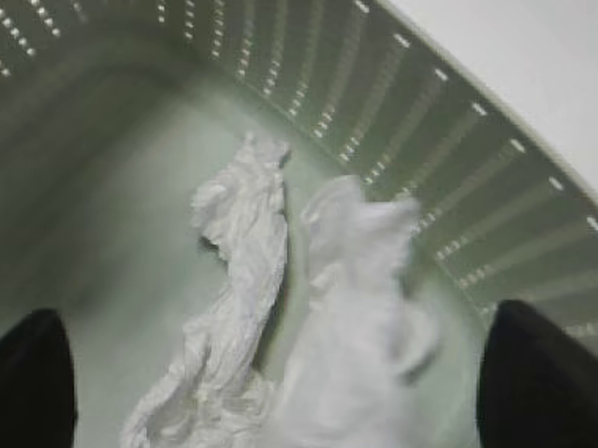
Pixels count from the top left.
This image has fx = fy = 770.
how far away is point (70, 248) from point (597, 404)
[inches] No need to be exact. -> 8
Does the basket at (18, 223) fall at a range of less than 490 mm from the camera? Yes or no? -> Yes
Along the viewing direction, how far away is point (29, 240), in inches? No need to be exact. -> 10
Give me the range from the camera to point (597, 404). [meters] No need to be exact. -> 0.09
